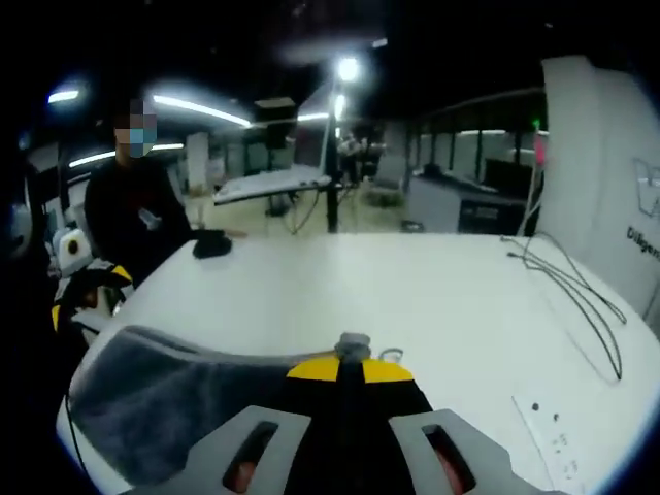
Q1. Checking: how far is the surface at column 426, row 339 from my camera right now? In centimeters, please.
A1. around 18.2 cm

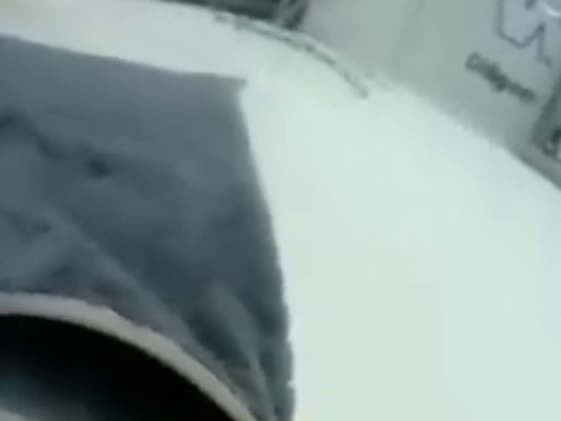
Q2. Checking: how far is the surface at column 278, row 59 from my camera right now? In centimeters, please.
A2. around 69.6 cm

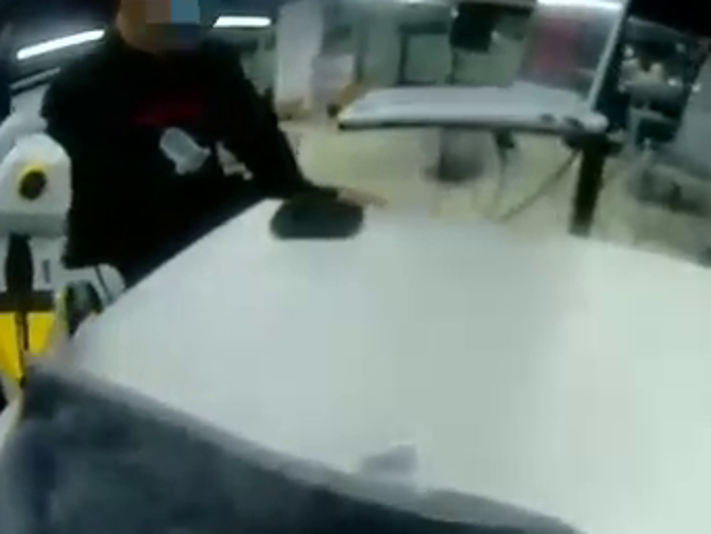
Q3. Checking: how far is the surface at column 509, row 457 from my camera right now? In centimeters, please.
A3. around 19.0 cm

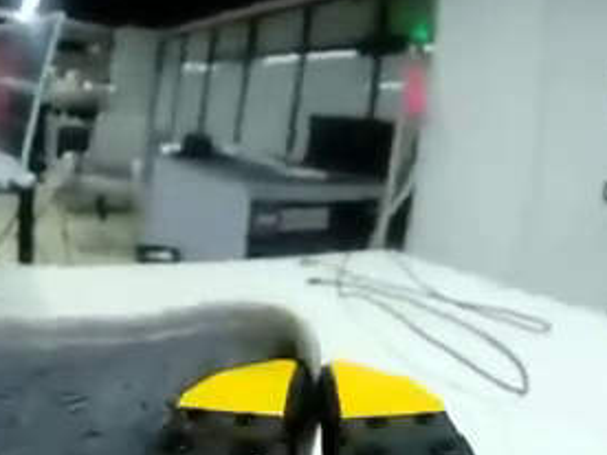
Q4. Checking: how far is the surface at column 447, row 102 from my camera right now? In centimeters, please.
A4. around 257.3 cm

